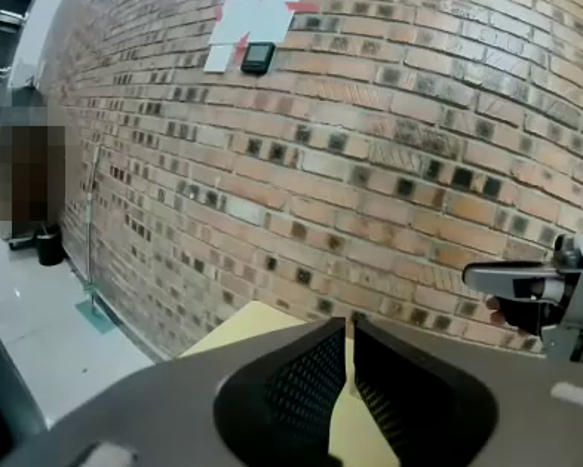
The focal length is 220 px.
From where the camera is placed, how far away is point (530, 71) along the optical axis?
0.813 feet

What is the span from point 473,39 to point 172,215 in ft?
3.451

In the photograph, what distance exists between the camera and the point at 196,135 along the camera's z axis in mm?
687

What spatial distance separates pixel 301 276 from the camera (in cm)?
61.9

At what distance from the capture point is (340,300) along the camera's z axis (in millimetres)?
584

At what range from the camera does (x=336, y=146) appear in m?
0.501

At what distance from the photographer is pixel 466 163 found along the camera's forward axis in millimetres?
377

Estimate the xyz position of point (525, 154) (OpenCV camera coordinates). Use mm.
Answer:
(511, -172, 306)

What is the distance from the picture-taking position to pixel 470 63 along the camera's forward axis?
0.315 m

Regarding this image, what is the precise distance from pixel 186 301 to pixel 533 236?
1143mm

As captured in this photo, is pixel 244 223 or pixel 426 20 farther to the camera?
pixel 244 223

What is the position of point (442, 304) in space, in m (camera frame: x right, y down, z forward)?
(0.367, 0.189, 0.466)

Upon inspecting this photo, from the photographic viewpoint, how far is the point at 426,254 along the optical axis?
1.511ft

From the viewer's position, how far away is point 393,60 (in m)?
0.394

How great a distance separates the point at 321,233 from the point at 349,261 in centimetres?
10.2

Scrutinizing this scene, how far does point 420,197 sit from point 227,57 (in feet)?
2.282

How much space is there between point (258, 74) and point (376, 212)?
19.62 inches

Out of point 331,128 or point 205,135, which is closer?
point 331,128

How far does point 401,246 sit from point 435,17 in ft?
1.923

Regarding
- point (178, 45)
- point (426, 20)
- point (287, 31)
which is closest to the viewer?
point (426, 20)

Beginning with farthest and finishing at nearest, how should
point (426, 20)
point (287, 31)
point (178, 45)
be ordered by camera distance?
point (178, 45) > point (287, 31) > point (426, 20)

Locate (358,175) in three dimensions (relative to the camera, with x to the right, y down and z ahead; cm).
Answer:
(15.3, -13.6, 49.4)

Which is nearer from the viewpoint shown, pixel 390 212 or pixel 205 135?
pixel 390 212
